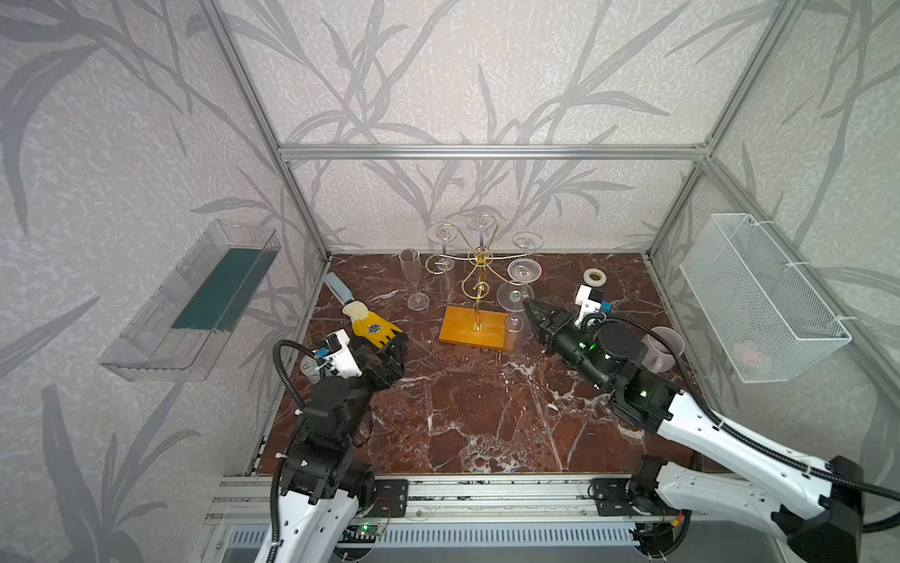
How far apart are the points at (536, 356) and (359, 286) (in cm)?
61.4
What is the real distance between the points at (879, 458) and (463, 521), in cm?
74.9
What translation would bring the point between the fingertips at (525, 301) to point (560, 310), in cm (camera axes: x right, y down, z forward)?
5.6, 1.4, -4.8
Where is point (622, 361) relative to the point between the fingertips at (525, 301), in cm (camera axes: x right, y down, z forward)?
11.3, 7.6, -17.2
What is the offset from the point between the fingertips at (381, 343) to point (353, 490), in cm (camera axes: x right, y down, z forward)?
-2.6, 25.3, -9.8
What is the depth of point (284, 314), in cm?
103.5
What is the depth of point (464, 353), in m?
0.983
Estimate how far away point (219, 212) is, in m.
0.778
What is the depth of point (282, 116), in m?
0.902
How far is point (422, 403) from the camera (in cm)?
89.5
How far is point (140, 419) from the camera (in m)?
0.595
